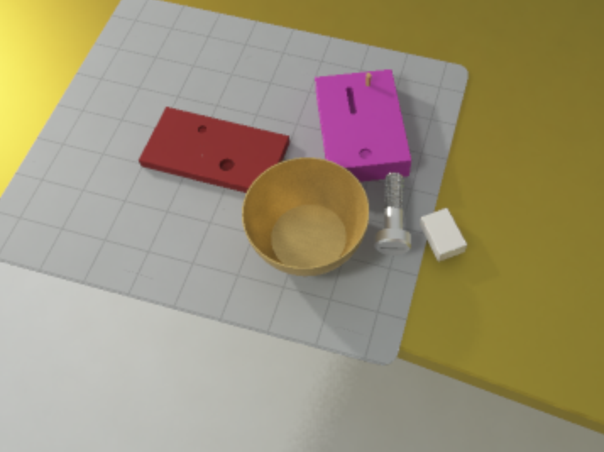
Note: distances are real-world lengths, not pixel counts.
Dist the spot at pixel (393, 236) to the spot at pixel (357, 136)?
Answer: 105 mm.
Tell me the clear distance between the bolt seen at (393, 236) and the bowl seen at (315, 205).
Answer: 13 mm.
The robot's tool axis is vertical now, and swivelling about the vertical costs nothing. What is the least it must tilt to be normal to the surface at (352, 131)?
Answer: 0°.
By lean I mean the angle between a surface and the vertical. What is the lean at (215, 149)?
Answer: 90°.
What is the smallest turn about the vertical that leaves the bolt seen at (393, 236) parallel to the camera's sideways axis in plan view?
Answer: 85°.
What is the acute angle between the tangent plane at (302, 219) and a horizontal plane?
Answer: 0°.
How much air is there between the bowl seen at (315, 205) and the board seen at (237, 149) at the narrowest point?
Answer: 15 mm.
